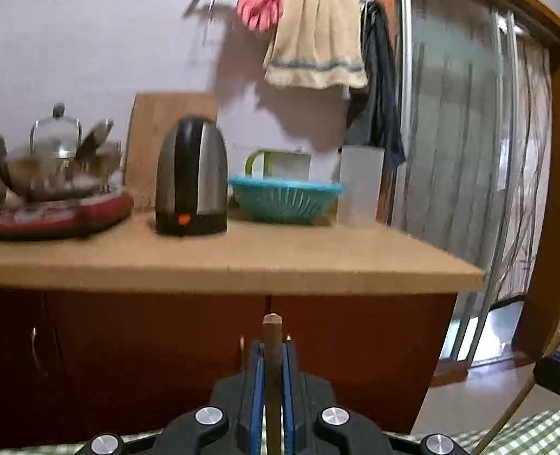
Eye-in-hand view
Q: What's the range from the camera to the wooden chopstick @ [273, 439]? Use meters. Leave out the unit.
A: 0.102
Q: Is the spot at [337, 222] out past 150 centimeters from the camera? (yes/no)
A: no
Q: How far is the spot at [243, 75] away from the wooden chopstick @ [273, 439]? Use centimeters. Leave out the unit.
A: 101.6
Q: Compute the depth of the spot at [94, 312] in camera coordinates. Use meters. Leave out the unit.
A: 0.442
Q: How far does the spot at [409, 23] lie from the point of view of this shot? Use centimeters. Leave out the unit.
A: 108.5
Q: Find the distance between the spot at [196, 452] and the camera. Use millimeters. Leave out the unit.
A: 56
